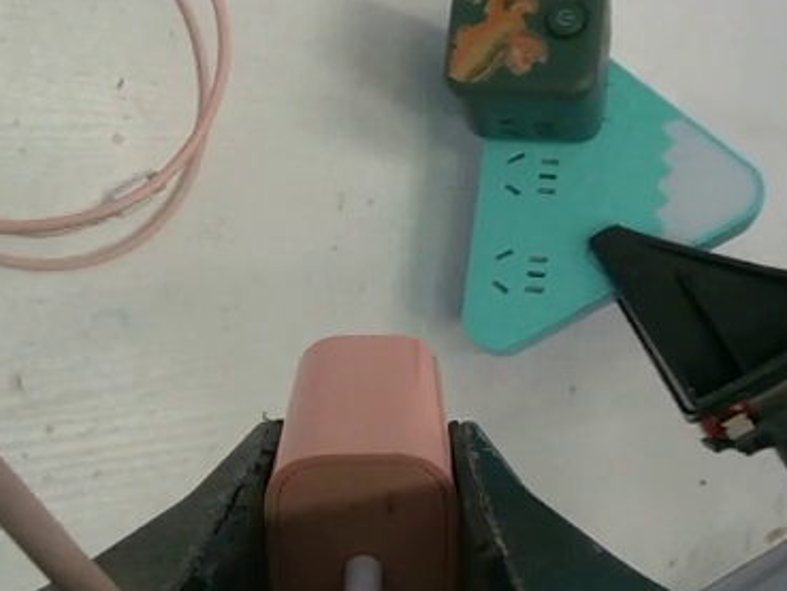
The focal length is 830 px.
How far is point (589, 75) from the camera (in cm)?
29.1
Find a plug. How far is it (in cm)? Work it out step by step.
Position in the image: (359, 489)
Endpoints: (265, 514), (455, 514)
Span in the image = 455 − 265 = 190 px
Physical span ≈ 2.6 cm
Depth = focal length × physical span / span in the image = 830 × 2.6 / 190 = 11.4 cm
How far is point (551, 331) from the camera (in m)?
0.349
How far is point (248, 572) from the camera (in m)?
0.104
